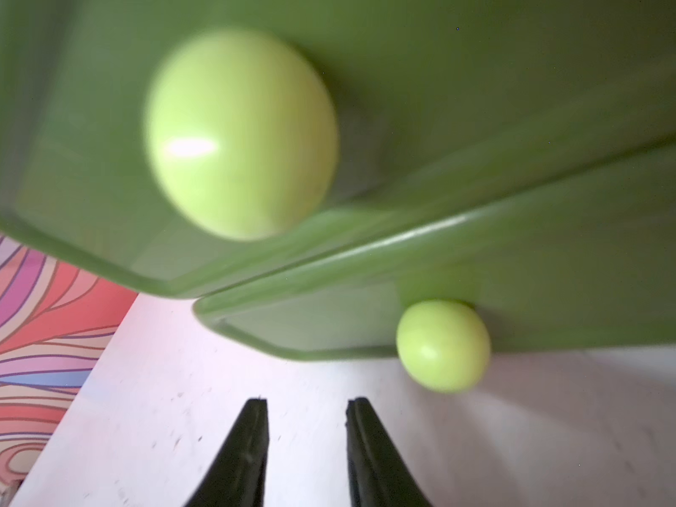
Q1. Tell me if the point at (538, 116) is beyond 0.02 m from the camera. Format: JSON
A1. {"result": true}

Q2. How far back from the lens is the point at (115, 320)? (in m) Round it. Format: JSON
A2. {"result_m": 0.44}

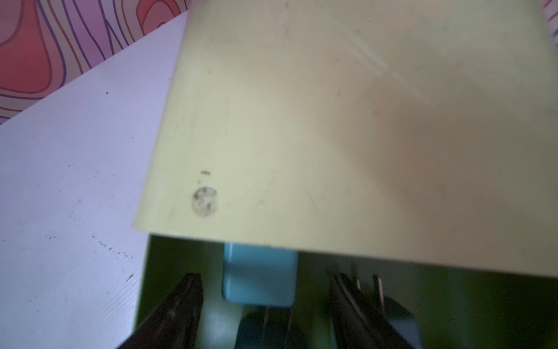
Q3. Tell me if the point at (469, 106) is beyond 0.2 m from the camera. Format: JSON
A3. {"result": false}

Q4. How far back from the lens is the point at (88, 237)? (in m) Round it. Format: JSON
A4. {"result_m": 0.27}

